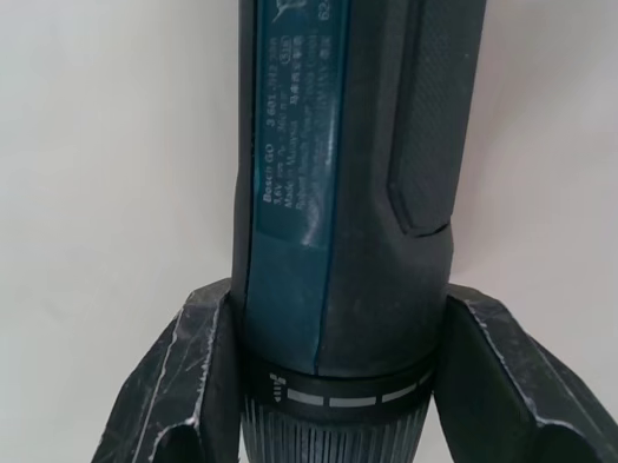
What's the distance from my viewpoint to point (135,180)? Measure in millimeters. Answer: 92 mm
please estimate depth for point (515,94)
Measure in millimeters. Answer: 78 mm
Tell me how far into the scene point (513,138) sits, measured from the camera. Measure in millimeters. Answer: 80 mm
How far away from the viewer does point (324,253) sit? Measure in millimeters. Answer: 65 mm
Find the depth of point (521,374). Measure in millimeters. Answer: 65 mm
